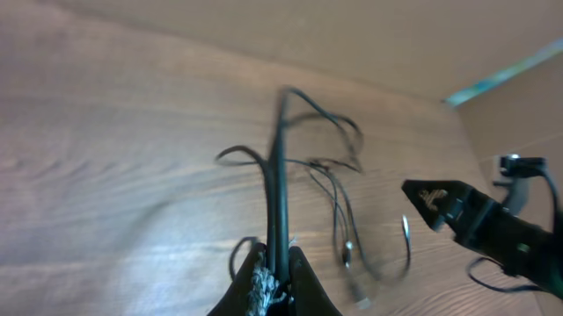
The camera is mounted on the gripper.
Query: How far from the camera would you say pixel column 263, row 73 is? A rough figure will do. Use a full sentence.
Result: The estimated depth of pixel column 263, row 73 from the camera is 60 centimeters.
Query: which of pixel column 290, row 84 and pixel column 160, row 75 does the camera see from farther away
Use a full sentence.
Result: Between pixel column 290, row 84 and pixel column 160, row 75, the more distant from the lens is pixel column 290, row 84.
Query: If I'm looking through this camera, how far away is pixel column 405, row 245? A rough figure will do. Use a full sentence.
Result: The estimated depth of pixel column 405, row 245 from the camera is 61 centimeters.
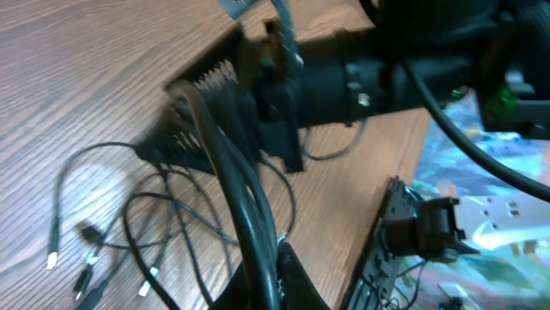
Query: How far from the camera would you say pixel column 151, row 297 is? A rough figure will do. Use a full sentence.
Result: The estimated depth of pixel column 151, row 297 from the camera is 31 centimeters.
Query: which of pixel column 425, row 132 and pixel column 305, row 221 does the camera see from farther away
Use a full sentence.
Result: Between pixel column 425, row 132 and pixel column 305, row 221, the more distant from the lens is pixel column 425, row 132.
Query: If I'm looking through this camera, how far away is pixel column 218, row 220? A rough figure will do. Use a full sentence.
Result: The estimated depth of pixel column 218, row 220 from the camera is 39 centimeters.
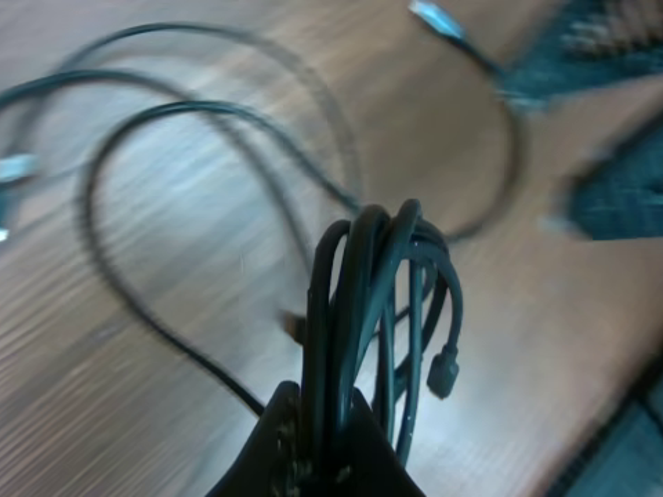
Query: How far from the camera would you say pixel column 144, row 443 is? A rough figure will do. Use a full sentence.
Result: The estimated depth of pixel column 144, row 443 from the camera is 24 centimeters.
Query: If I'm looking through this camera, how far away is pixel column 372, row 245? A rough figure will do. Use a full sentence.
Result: The estimated depth of pixel column 372, row 245 from the camera is 9 centimeters.
